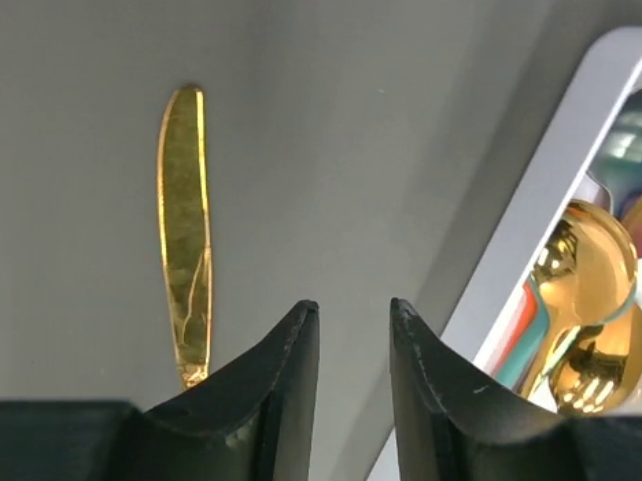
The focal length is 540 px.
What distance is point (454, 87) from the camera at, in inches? Looks like 7.4 inches.
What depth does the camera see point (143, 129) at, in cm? I'd estimate 19.9 centimeters.
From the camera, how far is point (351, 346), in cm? The depth is 23.4 centimeters.
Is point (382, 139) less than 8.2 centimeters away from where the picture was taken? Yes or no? no
